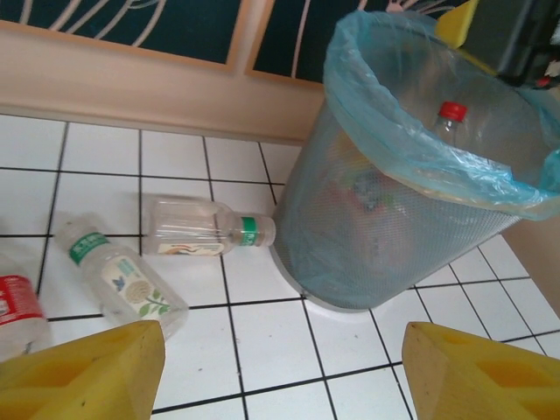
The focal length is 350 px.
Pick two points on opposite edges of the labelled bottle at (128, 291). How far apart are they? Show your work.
Real size ~ 16.1 cm
Edge pixels: (63, 226), (171, 334)
Size in the image = sqrt((171 - 63)**2 + (334 - 226)**2) = 153 px
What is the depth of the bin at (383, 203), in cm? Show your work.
Real size ~ 21.8 cm
Edge pixels: (309, 141), (546, 217)
Size in the image = sqrt((546 - 309)**2 + (217 - 141)**2) = 249 px
Distance = focal length * real size / size in the image = 350 * 21.8 / 249 = 30.6 cm
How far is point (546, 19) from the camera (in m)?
0.239
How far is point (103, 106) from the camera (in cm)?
54.1
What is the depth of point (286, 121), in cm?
65.3
